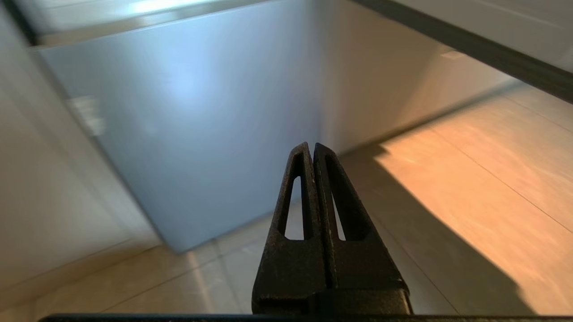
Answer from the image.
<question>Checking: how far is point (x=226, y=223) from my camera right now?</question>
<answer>roughly 1051mm</answer>
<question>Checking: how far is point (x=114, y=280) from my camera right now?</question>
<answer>roughly 1003mm</answer>
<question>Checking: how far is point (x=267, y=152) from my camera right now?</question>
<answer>roughly 912mm</answer>
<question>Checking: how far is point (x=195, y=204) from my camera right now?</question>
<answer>roughly 907mm</answer>
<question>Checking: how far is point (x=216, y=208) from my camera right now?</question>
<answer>roughly 972mm</answer>
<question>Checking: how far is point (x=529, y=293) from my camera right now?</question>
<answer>roughly 916mm</answer>
